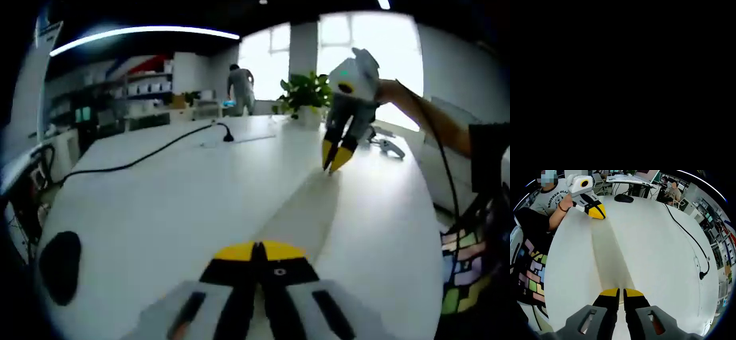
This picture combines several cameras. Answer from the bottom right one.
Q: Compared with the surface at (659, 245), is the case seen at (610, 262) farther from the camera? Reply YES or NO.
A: NO
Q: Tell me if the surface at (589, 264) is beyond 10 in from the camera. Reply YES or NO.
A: NO
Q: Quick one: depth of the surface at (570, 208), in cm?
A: 27.7 cm
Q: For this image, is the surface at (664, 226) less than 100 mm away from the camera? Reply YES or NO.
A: NO
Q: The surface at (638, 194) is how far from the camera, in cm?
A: 166.7 cm
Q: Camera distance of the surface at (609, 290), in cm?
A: 9.9 cm
